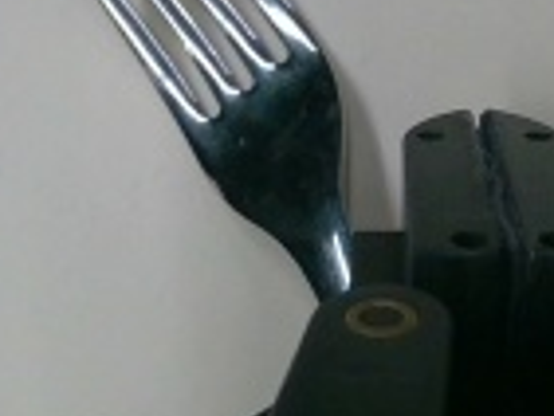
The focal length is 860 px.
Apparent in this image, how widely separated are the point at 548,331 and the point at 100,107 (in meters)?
0.085

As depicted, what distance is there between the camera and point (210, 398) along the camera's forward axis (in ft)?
0.406

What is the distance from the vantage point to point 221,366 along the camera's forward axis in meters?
0.123

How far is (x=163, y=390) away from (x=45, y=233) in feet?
0.106

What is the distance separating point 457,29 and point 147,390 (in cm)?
6.8

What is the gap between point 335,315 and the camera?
0.077 m

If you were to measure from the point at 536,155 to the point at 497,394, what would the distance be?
26mm

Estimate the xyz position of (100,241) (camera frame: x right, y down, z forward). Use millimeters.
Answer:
(-26, 5, 136)

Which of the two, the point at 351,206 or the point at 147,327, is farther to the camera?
the point at 147,327

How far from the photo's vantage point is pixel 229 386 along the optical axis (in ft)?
0.401

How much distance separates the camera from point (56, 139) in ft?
0.465

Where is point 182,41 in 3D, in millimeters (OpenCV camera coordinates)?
(-13, -25, 132)

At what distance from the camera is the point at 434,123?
109 mm

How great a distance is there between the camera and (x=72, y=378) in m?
0.135

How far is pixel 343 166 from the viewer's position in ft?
0.381

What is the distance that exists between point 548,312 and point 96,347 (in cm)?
7.8

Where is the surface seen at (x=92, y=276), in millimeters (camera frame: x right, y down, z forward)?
(-27, 10, 136)

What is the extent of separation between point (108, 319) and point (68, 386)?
0.040 feet

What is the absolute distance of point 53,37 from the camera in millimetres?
144
